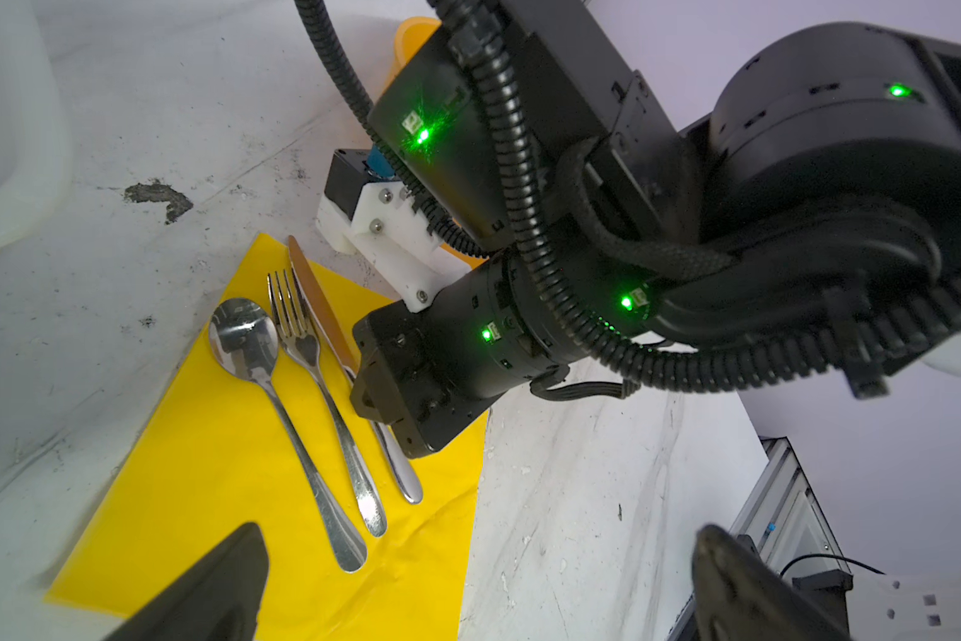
(1) What's the fingertip-to-target distance if the target is the silver spoon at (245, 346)? No need to be exact.
Solution: Close to 8in.
(2) What's the camera's distance to the dark stain at (144, 193)? No need to be exact.
Solution: Maybe 10in.
(3) How far past the fingertips, in the pointing direction, is the knife? No need to be exact.
Solution: Looks like 8in.
(4) Check whether the knife lies right of the TCP. (Y/N)
Solution: N
